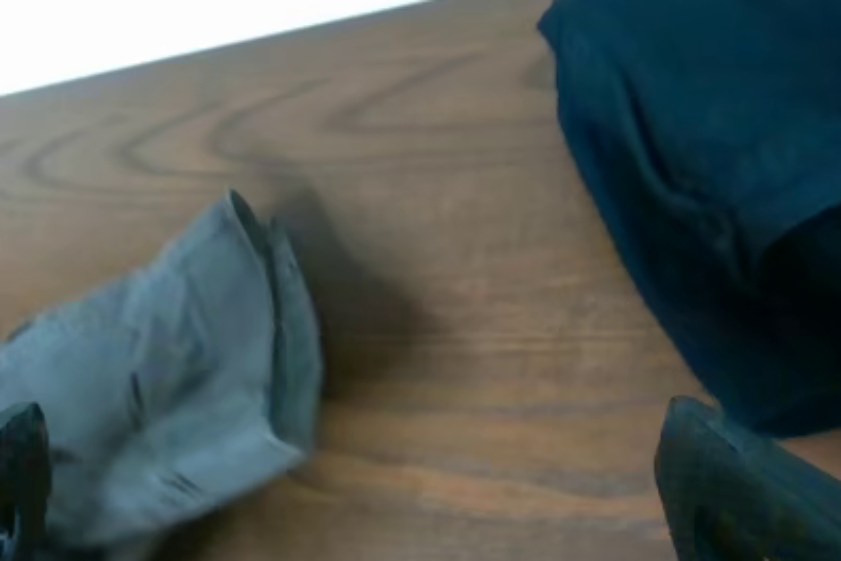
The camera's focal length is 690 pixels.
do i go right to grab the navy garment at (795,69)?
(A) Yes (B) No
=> A
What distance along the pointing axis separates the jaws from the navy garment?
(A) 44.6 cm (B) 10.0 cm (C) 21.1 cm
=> C
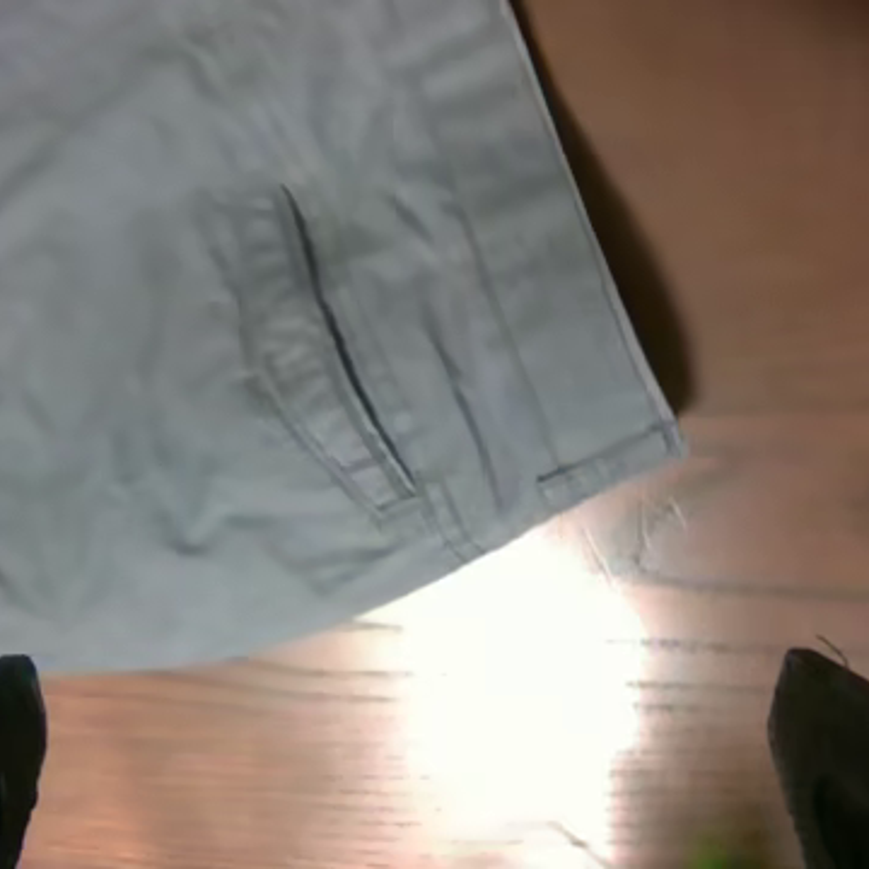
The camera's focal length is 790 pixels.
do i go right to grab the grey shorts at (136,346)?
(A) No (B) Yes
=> A
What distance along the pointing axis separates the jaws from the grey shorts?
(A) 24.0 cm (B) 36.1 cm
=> A
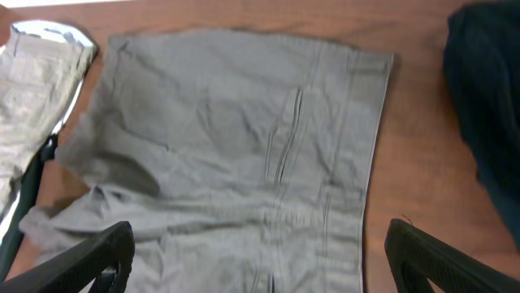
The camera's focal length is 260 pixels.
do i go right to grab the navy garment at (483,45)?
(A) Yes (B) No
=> A
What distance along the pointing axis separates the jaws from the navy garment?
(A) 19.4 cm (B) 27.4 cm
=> A
